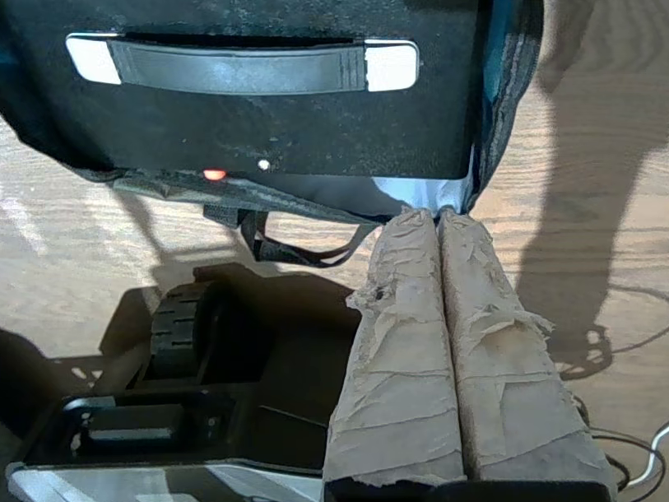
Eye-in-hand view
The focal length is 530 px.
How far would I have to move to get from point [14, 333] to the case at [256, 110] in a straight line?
27.6 inches
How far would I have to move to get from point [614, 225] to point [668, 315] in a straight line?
7.4 inches
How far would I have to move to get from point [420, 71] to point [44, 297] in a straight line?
26.1 inches
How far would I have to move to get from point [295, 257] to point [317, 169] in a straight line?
11.1 inches
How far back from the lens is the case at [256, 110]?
12.9 inches
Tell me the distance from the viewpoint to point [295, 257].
24.8 inches
